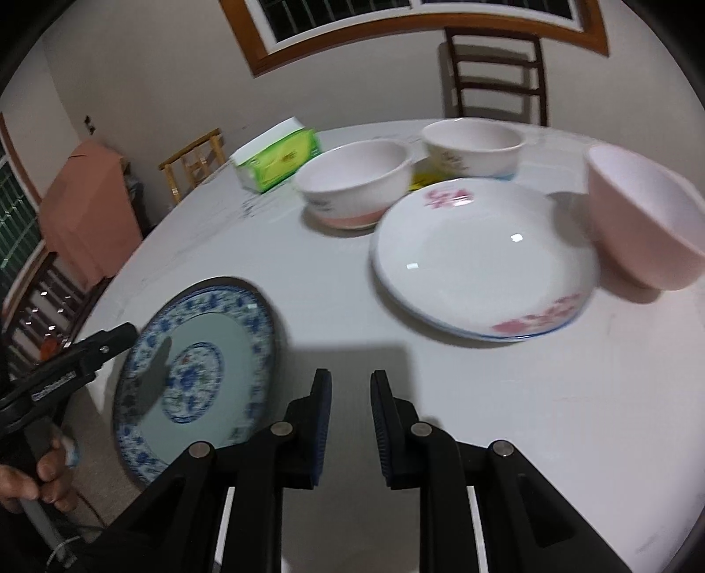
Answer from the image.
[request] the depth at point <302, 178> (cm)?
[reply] 24.5 centimetres
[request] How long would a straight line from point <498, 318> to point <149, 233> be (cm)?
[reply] 294.1 centimetres
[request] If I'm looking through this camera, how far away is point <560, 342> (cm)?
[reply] 13.6 centimetres
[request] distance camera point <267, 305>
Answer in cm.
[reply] 18.9 centimetres
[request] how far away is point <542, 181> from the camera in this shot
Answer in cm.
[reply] 23.8 centimetres
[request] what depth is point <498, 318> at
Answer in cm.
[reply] 16.1 centimetres
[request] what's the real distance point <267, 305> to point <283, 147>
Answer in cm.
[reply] 31.5 centimetres
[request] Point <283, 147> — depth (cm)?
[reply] 37.2 centimetres
